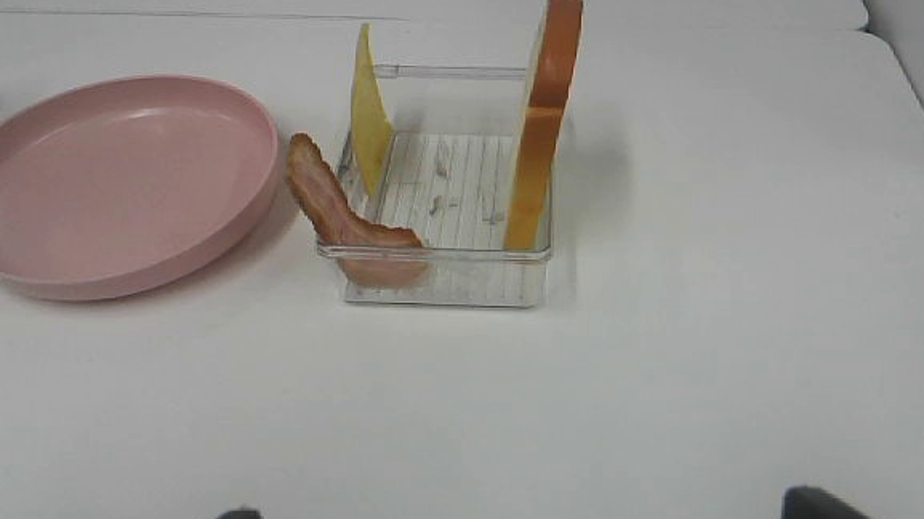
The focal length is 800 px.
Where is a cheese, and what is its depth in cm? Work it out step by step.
Position in the image: (372, 130)
Endpoints: (372, 60), (372, 194)
Apparent size = 194 - 60 = 134 px
True size ≈ 9.0 cm
Depth = focal length * true size / apparent size = 800 * 9.0 / 134 = 53.7 cm
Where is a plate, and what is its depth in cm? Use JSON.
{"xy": [136, 178], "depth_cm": 54.4}
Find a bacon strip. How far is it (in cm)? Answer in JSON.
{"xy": [314, 186], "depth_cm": 43.5}
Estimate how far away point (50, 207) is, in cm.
52.5
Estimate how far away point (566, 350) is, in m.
0.455
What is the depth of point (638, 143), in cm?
57.9
